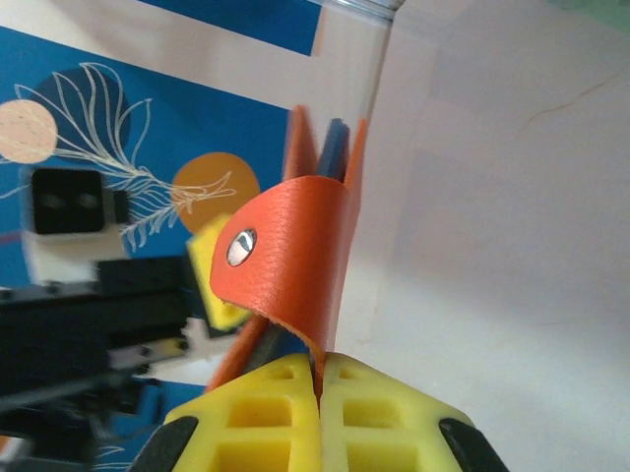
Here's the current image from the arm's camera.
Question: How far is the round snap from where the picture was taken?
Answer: The round snap is at a depth of 8.9 centimetres.

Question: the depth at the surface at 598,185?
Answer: The surface at 598,185 sits 24.4 centimetres from the camera.

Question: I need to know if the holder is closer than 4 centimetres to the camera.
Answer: no

